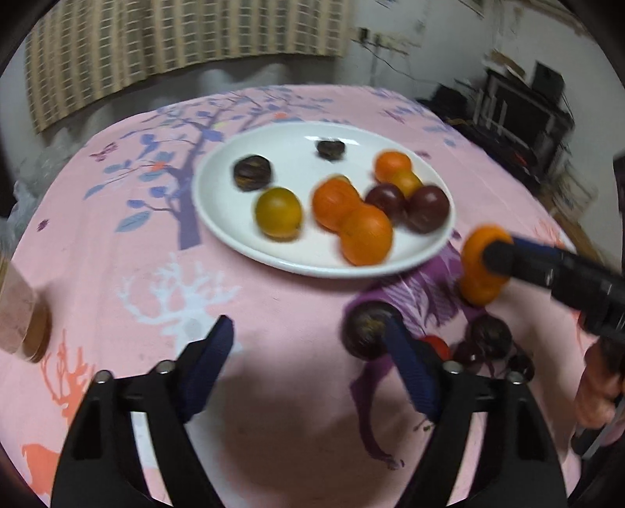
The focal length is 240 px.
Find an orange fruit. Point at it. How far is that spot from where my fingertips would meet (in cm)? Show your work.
Where the fingertips would meet: pixel (308, 320), depth ≈ 13.1 cm
Orange fruit: pixel (365, 233), depth ≈ 15.1 cm
Ahead = object depth - fingertip depth = 15.1 - 13.1 = 2.0 cm
Right of the fingertips ≈ 3.7 cm
Down from the fingertips ≈ -5.0 cm
Straight-line distance = sqrt(ahead^2 + right^2 + down^2) = sqrt(2.0^2 + 3.7^2 + (-5.0)^2) = 6.5 cm
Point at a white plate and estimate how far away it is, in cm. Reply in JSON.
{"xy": [226, 208], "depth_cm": 20.5}
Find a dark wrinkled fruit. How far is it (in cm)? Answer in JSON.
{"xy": [252, 172], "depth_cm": 21.4}
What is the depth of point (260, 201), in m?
0.171
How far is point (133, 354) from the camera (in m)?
0.124
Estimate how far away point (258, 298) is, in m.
0.164
